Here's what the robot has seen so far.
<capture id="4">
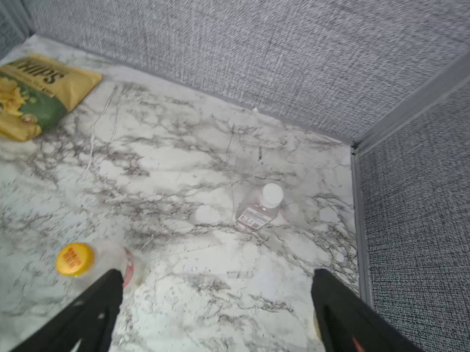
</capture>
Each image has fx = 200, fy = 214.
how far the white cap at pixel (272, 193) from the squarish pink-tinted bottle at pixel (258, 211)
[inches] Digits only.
1.9
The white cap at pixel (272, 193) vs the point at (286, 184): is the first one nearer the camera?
Yes
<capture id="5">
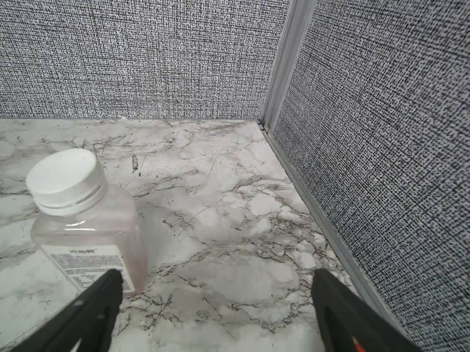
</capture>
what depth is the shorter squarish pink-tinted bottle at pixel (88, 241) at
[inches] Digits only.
5.2
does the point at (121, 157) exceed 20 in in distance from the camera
No
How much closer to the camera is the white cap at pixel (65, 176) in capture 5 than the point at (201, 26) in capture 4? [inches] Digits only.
15.8
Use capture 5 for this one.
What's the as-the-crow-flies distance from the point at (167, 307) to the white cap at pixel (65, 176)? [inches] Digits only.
6.6
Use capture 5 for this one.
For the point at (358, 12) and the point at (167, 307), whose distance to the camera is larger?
point at (358, 12)
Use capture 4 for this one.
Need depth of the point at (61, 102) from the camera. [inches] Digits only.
18.3
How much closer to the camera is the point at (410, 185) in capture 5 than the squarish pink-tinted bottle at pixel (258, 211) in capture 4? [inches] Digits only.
5.1
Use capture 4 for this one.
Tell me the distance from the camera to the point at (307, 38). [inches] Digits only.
18.4
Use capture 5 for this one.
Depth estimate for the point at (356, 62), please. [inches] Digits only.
12.3
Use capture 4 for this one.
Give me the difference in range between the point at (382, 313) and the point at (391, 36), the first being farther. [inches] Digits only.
2.6
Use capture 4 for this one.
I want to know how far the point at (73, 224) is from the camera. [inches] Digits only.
15.8
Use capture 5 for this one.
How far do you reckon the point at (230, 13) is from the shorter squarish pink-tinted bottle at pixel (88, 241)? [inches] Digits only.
17.0
